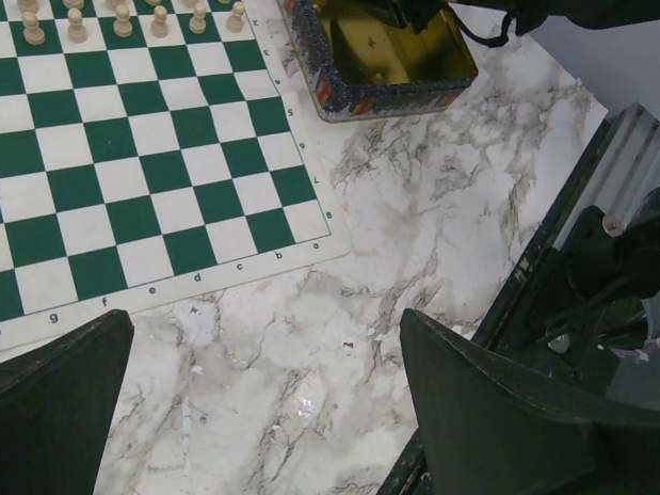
> How far should I advance the hand so its fingertips are level with the white square near <85, 229>?
A: 4.2 cm
B: 35.3 cm
C: 17.4 cm
D: 8.5 cm
C
> Would a move to the left bring the gripper in line with the board near <114, 176>?
A: Yes
B: No
A
> What lateral offset separates the small pale beige pawn near <121, 26> from the gripper's fingertips?
A: 14.4 cm left
B: 14.4 cm right
A
